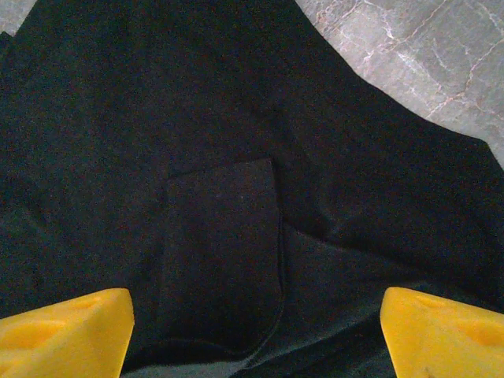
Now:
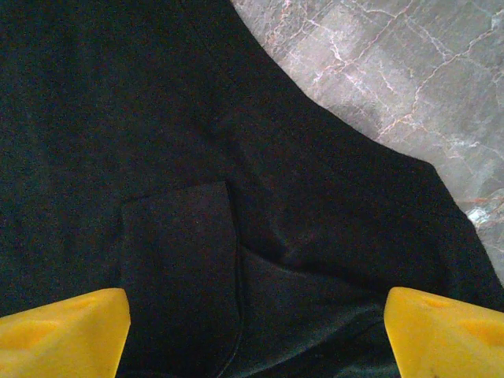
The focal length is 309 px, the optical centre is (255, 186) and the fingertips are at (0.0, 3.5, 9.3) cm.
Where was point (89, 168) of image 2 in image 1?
[136, 144]
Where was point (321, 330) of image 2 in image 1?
[364, 307]
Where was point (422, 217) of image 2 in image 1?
[473, 196]
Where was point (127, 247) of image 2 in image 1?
[171, 222]
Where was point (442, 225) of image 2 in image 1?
[495, 204]
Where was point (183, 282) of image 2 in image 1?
[224, 258]
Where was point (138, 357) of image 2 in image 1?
[179, 325]
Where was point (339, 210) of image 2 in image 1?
[387, 187]
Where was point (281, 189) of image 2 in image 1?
[328, 165]
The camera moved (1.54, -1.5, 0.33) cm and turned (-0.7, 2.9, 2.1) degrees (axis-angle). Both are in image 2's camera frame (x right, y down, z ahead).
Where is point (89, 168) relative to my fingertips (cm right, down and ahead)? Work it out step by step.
Match in image 1: (136, 144)
Lens distortion: small
Without the rotation = (136, 144) rotated by (0.7, -2.9, -2.1) degrees = (116, 144)
Shift in x = 116 - 89 = 27 px
Pixels from centre = 116 - 255 = -139 px
Depth = (focal length * move right - pixels from centre * move ahead) / shift = (309 * 1.54 - (-139) * 0.33) / 27 = (475.86 - (-45.87)) / 27 = 521.73 / 27 = 19.3 cm
Right of the camera = (x - centre x) * depth / focal length = (89 - 255) * 19.3 / 309 = -10.4 cm
Down from the camera = (y - centre y) * depth / focal length = (168 - 186) * 19.3 / 309 = -1.1 cm
Offset = (right, down, depth) - fingertips = (-10.4, -1.1, 19.3) - (0.0, 3.5, 9.3) = (-10.4, -4.6, 10.0) cm
Is that point where the fingertips would close? no
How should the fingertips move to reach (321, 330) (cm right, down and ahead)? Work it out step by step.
Match in image 1: (364, 307)
Lens distortion: small
Without the rotation = (364, 307) rotated by (0.7, -2.9, -2.1) degrees = (350, 297)
Shift in y = 297 - 330 = -33 px
Pixels from centre = 297 - 186 = 111 px
Depth = (focal length * move down - pixels from centre * move ahead) / shift = (309 * (-1.5) - 111 * 0.33) / (-33) = (-463.5 - 36.63) / (-33) = -500.13 / (-33) = 15.2 cm
Right of the camera = (x - centre x) * depth / focal length = (321 - 255) * 15.2 / 309 = 3.2 cm
Down from the camera = (y - centre y) * depth / focal length = (330 - 186) * 15.2 / 309 = 7.1 cm
Offset = (right, down, depth) - fingertips = (3.2, 7.1, 15.2) - (0.0, 3.5, 9.3) = (3.2, 3.6, 5.9) cm
Is that point where the fingertips would close? no
